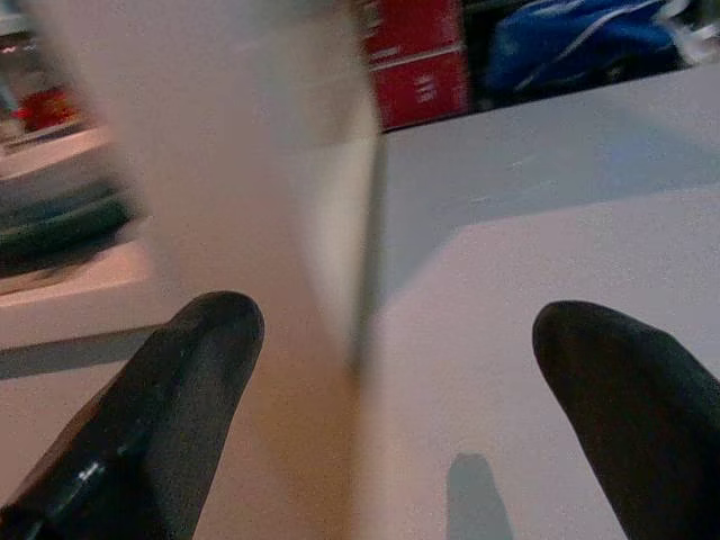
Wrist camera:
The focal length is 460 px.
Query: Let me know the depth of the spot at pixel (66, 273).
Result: Roughly 304mm.
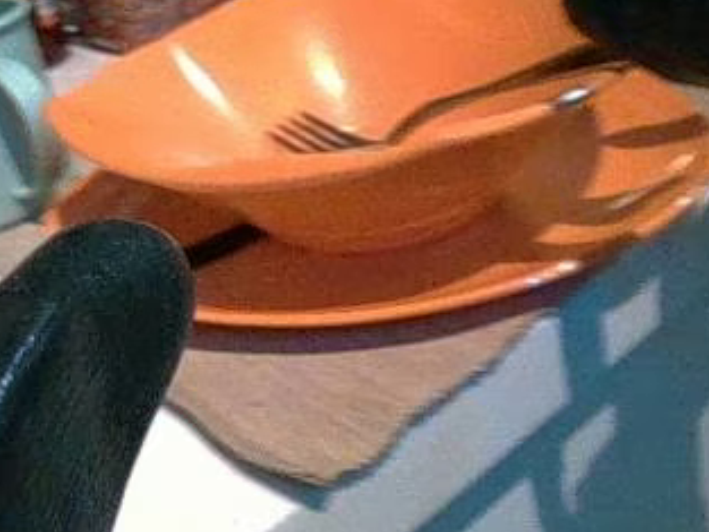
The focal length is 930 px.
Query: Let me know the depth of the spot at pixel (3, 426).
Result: Roughly 66mm.
